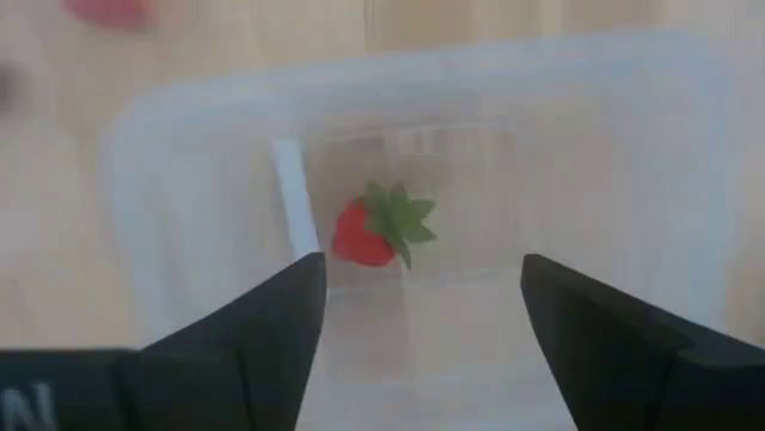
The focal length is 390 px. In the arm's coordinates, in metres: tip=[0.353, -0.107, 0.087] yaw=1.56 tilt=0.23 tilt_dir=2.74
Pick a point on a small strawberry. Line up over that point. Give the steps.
Small strawberry: at (378, 226)
Going straight down, the gripper lands at: (388, 227)
Offset right in the image: about -0.005 m
Offset up in the image: about 0.000 m
Image right, in the arm's axes = (cos(yaw), sin(yaw)) = (cos(1.56), sin(1.56)) = (0.011, 1.000)
Image up, in the arm's axes = (-sin(yaw), cos(yaw)) = (-1.000, 0.011)
Move = offset right * image right + offset up * image up = -0.005 * (0.011, 1.000) + 0.000 * (-1.000, 0.011) = (0.000, -0.005) m
Goal = tip + move = (0.353, -0.107) + (0.000, -0.005) = (0.353, -0.112) m
Distance to move = sqrt(0.000^2 + (-0.005)^2) = 0.005 m
Lined up before moving (within 0.02 m)? 0.005 < 0.02, so yes
